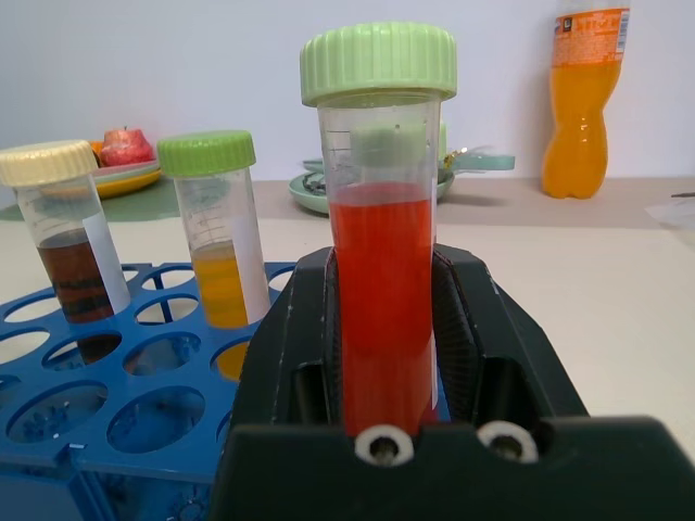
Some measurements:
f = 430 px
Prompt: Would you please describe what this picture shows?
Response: A black gripper holds a capped tube of red liquid above a table, beside a blue rack with two more capped tubes, with dishes and an orange bottle in the background.

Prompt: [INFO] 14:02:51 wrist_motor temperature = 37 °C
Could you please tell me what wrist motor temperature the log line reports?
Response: 37 °C.

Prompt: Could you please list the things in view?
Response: There are three capped tubes, a blue rack, a black gripper, some plates, a red fruit and an orange bottle.

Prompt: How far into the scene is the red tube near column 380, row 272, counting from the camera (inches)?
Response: 3.6

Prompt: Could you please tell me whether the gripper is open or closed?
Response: Closed around a tube.

